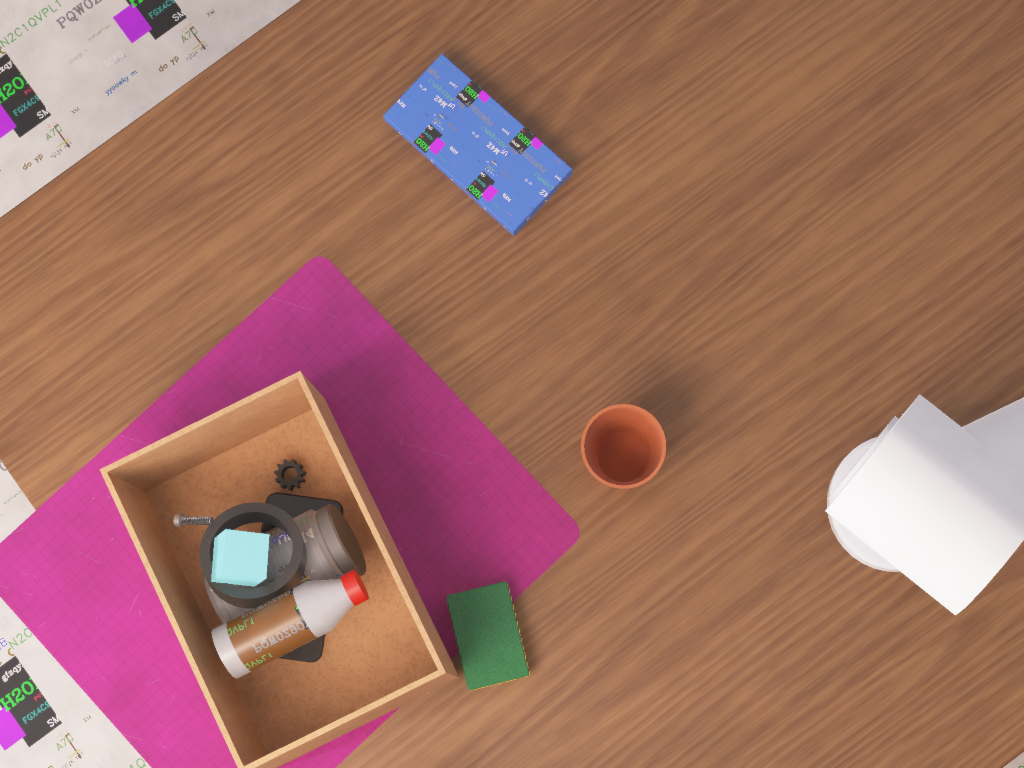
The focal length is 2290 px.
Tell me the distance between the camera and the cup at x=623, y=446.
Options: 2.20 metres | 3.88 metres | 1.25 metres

2.20 metres

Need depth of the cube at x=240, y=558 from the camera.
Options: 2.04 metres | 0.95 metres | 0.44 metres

2.04 metres

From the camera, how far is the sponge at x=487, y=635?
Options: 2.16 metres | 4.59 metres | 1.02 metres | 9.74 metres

2.16 metres

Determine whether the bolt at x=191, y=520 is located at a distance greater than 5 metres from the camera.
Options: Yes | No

No

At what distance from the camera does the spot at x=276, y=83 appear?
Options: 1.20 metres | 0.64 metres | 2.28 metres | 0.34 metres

2.28 metres

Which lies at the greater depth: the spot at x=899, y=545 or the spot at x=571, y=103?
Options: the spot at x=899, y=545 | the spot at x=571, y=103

the spot at x=571, y=103

